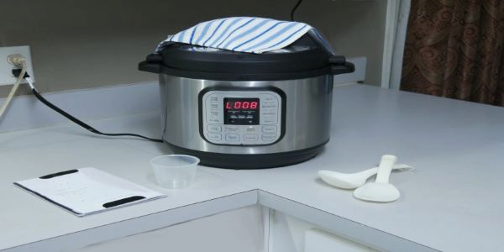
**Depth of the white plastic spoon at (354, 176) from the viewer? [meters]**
About 1.476m from the camera.

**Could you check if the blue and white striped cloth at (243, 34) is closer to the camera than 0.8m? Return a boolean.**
False

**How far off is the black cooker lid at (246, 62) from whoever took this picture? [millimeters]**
The camera is 1516mm from the black cooker lid at (246, 62).

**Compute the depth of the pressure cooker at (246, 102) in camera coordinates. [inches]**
I'd estimate 60.2in.

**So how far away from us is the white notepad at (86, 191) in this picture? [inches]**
Close to 57.1in.

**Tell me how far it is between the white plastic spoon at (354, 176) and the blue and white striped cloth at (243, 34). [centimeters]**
About 33.1cm apart.

